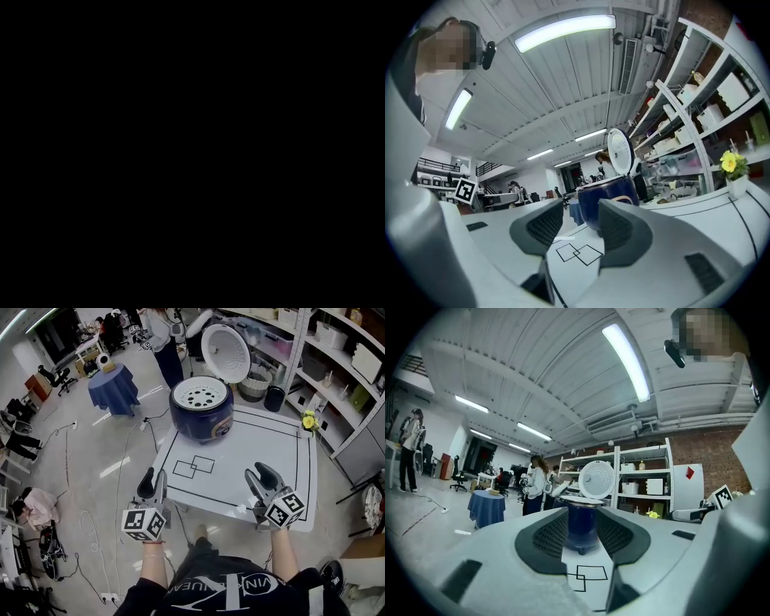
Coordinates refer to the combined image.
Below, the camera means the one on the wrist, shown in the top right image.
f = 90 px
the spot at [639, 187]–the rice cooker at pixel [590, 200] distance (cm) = 220
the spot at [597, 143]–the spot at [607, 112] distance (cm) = 284
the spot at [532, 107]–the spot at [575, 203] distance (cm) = 230
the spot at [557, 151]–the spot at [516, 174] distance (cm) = 316
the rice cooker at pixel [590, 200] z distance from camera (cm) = 34
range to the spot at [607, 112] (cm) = 263
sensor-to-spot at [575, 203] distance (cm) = 158
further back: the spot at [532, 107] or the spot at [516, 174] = spot at [516, 174]
